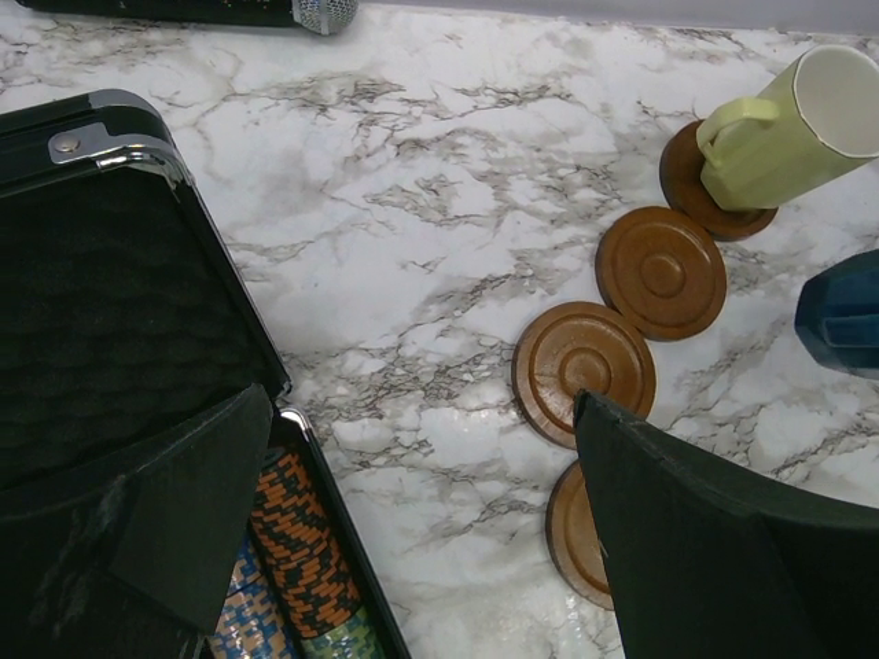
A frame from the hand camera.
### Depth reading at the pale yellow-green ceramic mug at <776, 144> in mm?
361 mm

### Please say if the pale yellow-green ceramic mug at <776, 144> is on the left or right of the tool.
Right

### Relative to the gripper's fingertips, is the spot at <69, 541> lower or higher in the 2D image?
Lower

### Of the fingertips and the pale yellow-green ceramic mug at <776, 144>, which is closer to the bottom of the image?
The fingertips

